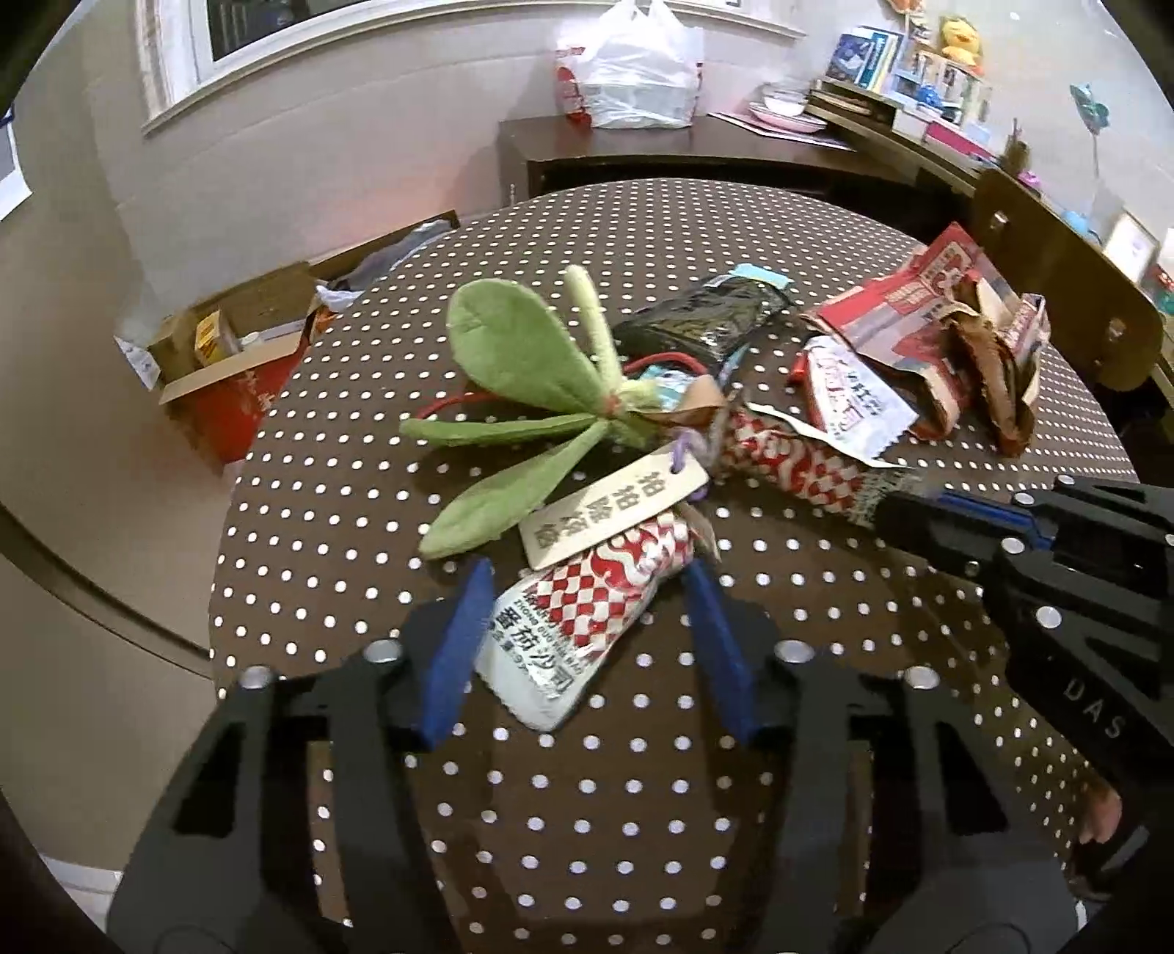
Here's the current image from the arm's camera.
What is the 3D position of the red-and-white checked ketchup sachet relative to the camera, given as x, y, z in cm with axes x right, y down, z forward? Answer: (-0.3, 4.2, 11.6)
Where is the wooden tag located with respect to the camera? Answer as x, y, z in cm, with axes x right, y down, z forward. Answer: (0.7, 1.7, 13.1)
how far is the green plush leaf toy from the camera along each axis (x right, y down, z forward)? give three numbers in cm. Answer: (-2.4, -2.2, 14.3)
